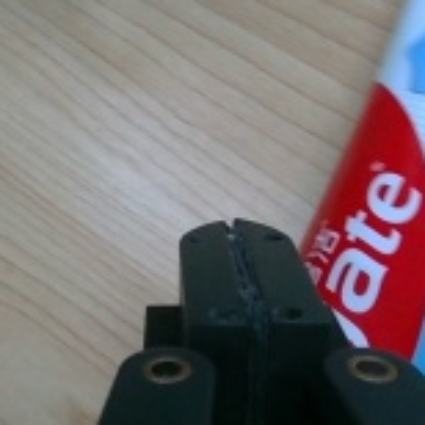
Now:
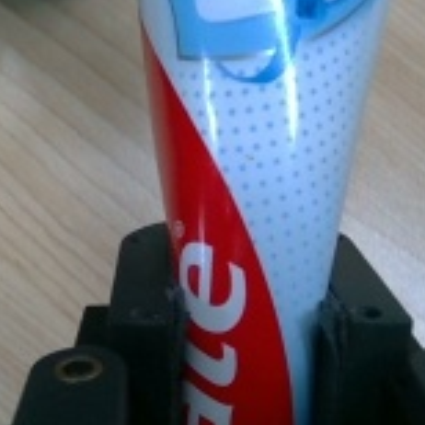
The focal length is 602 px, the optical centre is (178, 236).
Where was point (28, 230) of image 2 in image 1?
[141, 124]
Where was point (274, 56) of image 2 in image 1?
moved
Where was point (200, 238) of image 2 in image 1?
moved
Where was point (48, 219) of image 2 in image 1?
[163, 113]
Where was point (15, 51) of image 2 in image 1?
out of view
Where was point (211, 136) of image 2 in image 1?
moved
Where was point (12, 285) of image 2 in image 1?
[121, 179]
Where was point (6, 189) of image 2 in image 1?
[117, 87]
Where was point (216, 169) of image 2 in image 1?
moved
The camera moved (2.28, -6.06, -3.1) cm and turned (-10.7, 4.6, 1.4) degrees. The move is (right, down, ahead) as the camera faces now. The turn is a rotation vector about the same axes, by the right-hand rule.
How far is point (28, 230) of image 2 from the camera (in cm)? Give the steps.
In image 1: (141, 124)
Lens distortion: small
Corrected for the turn = (141, 124) rotated by (10.7, -4.6, -1.4) degrees = (84, 2)
Parallax in y = 2 - 230 = -228 px
Pixels from centre = 2 - 236 = -234 px
Depth = (focal length * move down - pixels from centre * move ahead) / parallax = (602 * (-6.06) - (-234) * (-3.1)) / (-228) = (-3648.12 - 725.4) / (-228) = -4373.52 / (-228) = 19.2 cm
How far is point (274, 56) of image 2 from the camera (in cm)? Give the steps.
In image 1: it moved, so can't triangulate
Depth by eye: about 6.8 cm
